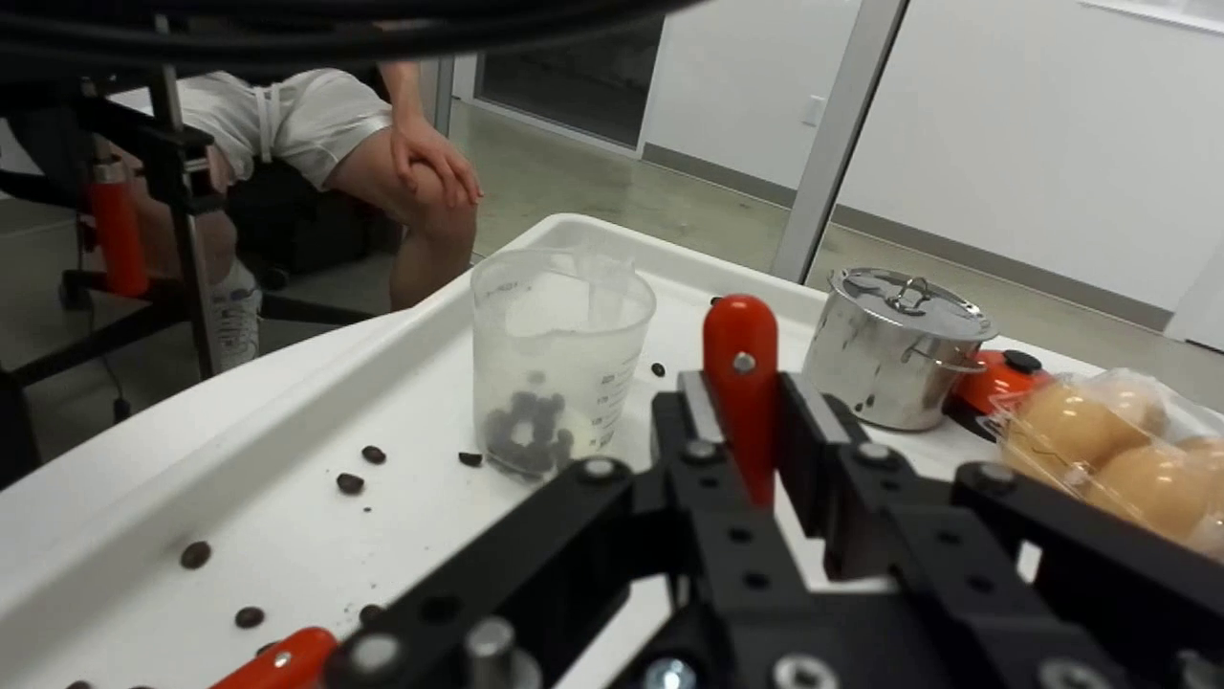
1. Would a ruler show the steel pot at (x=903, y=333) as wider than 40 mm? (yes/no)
yes
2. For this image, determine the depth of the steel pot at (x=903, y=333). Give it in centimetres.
38.6 cm
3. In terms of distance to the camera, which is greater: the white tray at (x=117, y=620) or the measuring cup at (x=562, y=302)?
the measuring cup
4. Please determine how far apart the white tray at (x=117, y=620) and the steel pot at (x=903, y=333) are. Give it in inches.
14.6 in
